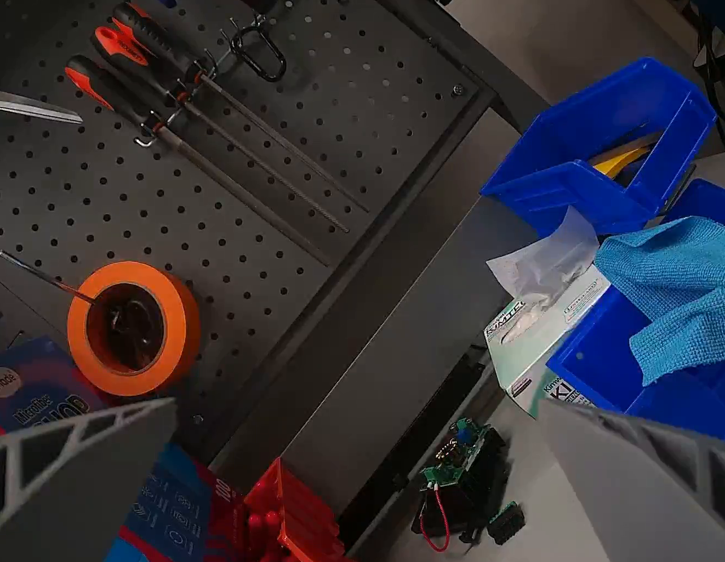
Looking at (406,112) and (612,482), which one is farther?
(406,112)

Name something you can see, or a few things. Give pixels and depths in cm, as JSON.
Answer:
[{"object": "blue bins", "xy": [611, 151], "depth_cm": 44.5}]

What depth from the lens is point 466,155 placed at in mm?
608

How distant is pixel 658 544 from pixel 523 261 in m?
0.346

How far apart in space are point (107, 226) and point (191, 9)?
0.741 feet

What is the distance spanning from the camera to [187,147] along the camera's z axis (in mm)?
481

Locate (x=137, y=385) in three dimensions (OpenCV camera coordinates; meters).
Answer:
(-0.192, 0.090, 0.446)

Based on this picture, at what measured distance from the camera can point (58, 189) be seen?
1.611ft

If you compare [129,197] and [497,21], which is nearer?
[129,197]

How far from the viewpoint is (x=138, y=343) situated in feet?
1.551

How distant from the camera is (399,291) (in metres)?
0.570

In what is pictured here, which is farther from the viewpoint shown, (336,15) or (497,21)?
(497,21)

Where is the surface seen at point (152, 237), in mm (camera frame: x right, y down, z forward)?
(-203, -42, 504)

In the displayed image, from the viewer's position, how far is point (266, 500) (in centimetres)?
42.9

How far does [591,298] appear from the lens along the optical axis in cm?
38.4

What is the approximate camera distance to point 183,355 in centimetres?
45.7

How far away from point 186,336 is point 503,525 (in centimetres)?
30.1

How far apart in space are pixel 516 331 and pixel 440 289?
0.091m
